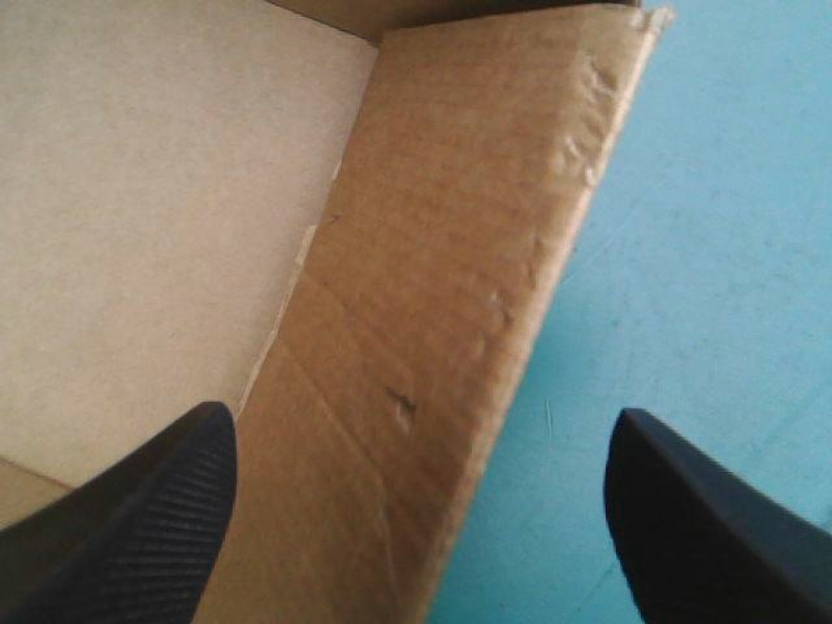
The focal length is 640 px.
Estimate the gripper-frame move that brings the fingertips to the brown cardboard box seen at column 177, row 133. Left: 8.1 cm, up: 4.3 cm, forward: 11.7 cm.
